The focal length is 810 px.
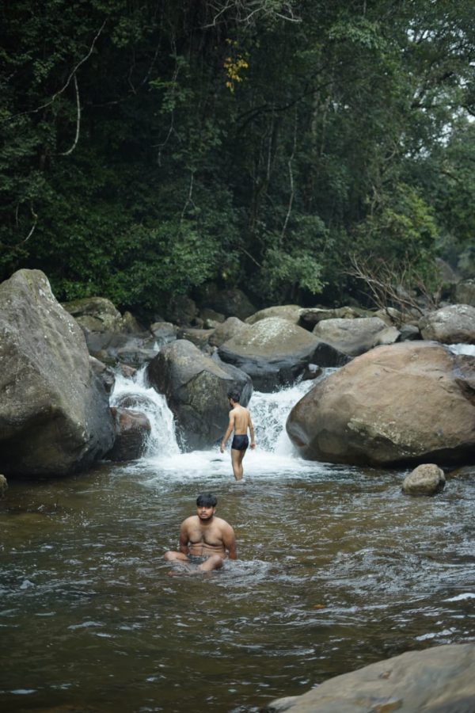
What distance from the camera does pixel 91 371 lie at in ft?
41.8

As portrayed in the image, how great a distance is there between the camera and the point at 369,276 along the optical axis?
92.5ft

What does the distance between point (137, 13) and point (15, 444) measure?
14.4 metres

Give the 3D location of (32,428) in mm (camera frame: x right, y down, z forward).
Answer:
(-2761, 977, 10945)

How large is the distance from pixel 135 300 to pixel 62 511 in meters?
14.8

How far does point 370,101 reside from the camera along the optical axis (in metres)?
26.9

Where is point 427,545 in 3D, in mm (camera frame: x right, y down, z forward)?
(1922, 1906, 8188)

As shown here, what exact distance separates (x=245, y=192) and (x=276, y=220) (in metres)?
1.49

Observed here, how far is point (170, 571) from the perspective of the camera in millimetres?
7301

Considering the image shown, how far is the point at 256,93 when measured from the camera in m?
26.3

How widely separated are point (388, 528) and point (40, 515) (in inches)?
158

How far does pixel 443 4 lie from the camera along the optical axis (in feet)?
92.7

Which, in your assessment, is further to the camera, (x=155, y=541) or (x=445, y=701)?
(x=155, y=541)

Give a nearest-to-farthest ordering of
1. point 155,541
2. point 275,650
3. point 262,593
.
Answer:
point 275,650
point 262,593
point 155,541

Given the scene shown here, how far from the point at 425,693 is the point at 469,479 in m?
8.62

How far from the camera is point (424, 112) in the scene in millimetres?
31234

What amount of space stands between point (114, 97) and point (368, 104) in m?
8.50

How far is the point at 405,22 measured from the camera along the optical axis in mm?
27656

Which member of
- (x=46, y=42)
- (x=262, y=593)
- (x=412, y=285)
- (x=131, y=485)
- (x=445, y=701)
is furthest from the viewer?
(x=412, y=285)

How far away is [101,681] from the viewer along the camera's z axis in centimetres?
486

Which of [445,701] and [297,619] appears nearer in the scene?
[445,701]

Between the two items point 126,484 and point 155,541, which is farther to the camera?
point 126,484

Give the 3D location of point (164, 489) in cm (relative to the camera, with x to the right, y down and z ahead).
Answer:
(-102, 186, 1129)
